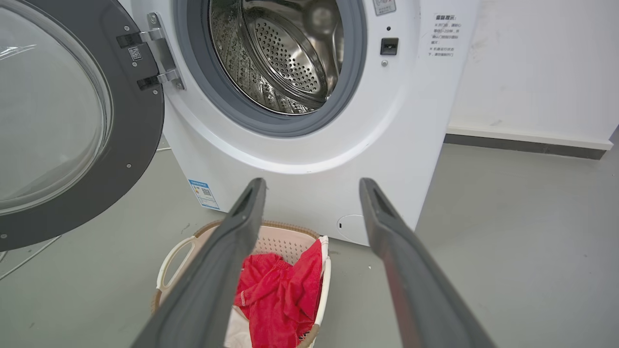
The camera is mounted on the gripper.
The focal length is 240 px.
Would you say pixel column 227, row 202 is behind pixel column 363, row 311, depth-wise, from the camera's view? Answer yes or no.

yes

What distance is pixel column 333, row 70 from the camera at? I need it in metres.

0.744 m

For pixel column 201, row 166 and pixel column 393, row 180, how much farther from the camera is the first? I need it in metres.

0.177 m

